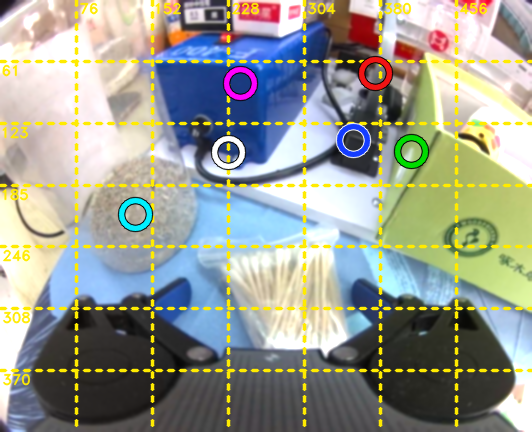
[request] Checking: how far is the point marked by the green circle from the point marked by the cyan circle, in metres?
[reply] around 0.151 metres
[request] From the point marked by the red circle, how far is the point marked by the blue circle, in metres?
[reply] around 0.058 metres
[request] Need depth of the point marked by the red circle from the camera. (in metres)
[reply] around 0.152 metres
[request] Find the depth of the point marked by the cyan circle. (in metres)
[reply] around 0.116 metres
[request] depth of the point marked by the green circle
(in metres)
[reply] around 0.117 metres
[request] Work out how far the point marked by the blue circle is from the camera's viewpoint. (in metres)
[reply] around 0.164 metres
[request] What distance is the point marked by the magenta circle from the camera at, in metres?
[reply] around 0.136 metres
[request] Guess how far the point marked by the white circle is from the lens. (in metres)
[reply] around 0.188 metres
